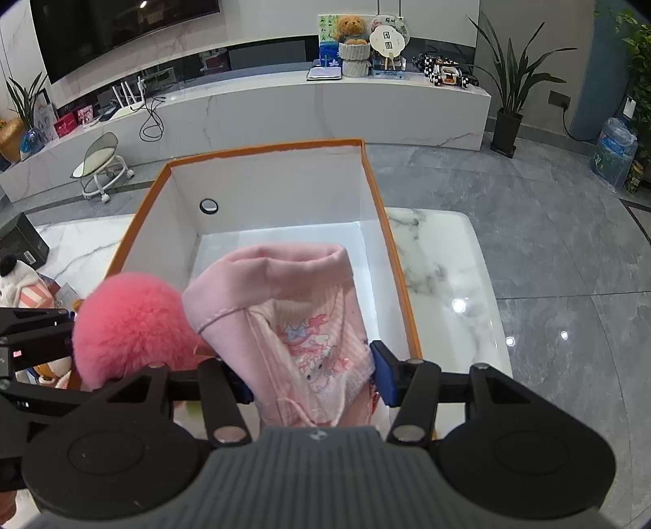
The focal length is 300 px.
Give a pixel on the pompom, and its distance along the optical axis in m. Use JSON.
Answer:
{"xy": [130, 326], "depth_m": 0.122}

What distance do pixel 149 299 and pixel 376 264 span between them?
0.627ft

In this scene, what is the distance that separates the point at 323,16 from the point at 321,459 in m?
1.539

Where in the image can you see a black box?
[20,244]

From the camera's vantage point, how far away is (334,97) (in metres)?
1.140

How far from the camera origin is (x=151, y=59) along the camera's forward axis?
3.770 ft

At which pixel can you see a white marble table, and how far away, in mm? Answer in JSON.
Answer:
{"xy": [448, 277], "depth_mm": 318}

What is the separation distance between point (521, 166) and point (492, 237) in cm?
64.0

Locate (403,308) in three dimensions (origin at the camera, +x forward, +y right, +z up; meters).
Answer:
(0.175, 0.050, -0.021)

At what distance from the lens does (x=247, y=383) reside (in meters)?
0.089

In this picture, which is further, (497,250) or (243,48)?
(243,48)

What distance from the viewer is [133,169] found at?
54.16 inches

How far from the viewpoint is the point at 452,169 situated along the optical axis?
1.160 metres

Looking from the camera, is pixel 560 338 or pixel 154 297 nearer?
pixel 154 297

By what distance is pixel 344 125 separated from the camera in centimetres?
124.6

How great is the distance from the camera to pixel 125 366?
4.45 inches

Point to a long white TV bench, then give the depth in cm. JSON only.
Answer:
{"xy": [326, 106], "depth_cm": 117.5}

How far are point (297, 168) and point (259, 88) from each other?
1082 mm

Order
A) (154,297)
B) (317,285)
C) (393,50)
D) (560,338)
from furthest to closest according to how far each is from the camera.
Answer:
(393,50), (560,338), (154,297), (317,285)

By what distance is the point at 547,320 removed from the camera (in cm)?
69.5

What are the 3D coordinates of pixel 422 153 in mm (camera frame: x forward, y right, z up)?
(1244, 464, 541)
